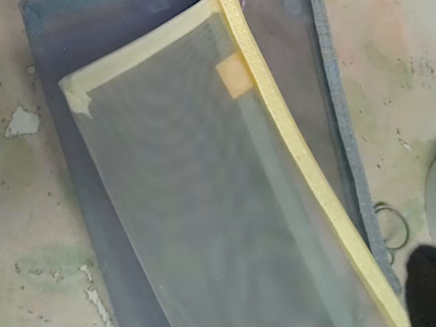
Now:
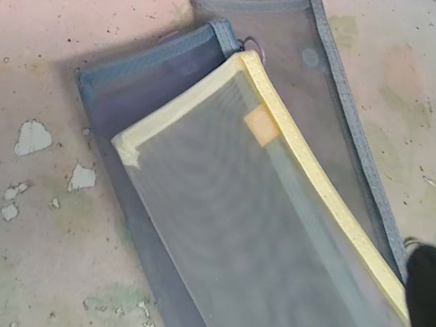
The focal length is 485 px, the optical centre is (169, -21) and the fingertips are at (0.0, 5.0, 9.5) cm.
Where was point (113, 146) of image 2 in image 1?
[60, 89]
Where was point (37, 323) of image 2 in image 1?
out of view
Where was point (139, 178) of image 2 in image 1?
[89, 128]
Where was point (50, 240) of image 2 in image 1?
out of view
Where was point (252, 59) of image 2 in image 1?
[231, 1]
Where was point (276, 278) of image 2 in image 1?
[238, 241]
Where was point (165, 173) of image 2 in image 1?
[121, 122]
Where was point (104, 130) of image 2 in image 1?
[52, 70]
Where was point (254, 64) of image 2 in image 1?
[232, 6]
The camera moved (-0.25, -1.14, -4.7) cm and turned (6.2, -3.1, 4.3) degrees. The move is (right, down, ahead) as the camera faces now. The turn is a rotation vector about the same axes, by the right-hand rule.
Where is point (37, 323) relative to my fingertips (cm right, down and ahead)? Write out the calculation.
In image 1: out of view, so can't triangulate
Depth by eye ~ 23.8 cm
Right of the camera ~ -6.4 cm
Down from the camera ~ 15.7 cm
Offset = (right, down, depth) - fingertips = (-6.4, 15.7, 23.8) - (0.0, 5.0, 9.5) = (-6.4, 10.7, 14.3) cm
Would closing now pinch that exact spot? no
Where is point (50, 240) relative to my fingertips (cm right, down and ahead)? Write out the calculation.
In image 1: out of view, so can't triangulate
Depth by eye ~ 25.7 cm
Right of the camera ~ -6.3 cm
Down from the camera ~ 12.9 cm
Offset = (right, down, depth) - fingertips = (-6.3, 12.9, 25.7) - (0.0, 5.0, 9.5) = (-6.3, 7.9, 16.2) cm
Would closing now pinch that exact spot? no
